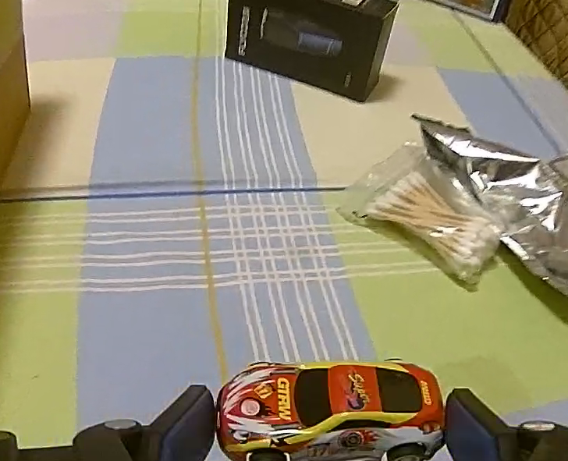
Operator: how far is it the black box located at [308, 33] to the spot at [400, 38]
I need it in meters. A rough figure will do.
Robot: Roughly 0.16 m.
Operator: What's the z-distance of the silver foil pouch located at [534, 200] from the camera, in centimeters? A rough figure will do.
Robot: It's roughly 34 cm from the lens.
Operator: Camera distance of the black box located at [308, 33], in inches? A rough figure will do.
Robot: It's about 17 in away.
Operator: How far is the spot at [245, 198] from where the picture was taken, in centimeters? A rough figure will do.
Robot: About 35 cm.
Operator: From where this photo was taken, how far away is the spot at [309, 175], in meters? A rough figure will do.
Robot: The spot at [309, 175] sits about 0.38 m away.
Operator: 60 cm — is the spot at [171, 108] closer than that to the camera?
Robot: yes
